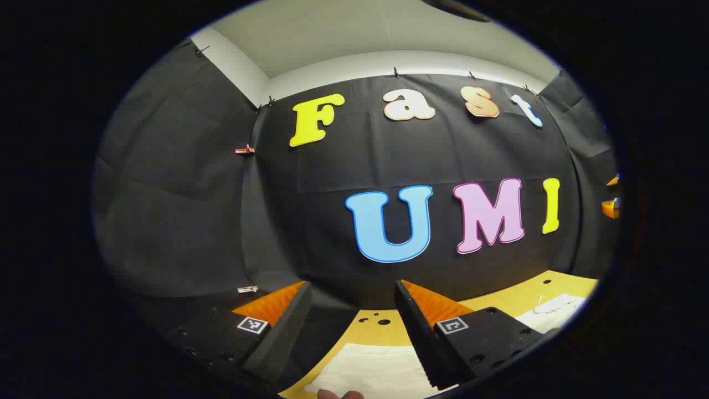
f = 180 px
Query: the depth at the spot at (381, 171)?
Result: 639 millimetres
Query: From the camera's point of view, which is nearer: the spot at (319, 148) or the spot at (442, 148)?
Result: the spot at (442, 148)
Query: What is the distance between the camera and the spot at (469, 123)?
Result: 563 millimetres
Query: If you stretched a string from the spot at (266, 80) straight to the spot at (322, 111), how long would it be?
Result: 660 millimetres
Query: How far from the spot at (469, 123) is the spot at (319, 148)?
Result: 663 millimetres
